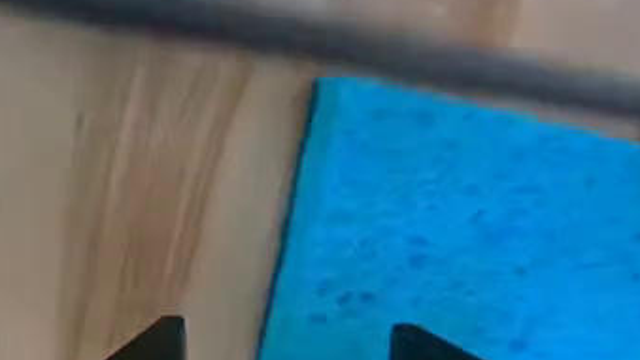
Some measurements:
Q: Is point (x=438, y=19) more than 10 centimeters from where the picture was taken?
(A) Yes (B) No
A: A
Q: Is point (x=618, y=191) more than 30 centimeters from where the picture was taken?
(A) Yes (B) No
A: B
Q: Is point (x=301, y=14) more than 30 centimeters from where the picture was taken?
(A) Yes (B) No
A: B
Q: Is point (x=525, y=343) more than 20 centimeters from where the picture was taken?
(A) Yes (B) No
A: B
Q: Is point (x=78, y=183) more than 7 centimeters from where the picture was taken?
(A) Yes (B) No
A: A
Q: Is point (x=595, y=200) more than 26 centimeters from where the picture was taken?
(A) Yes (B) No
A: B
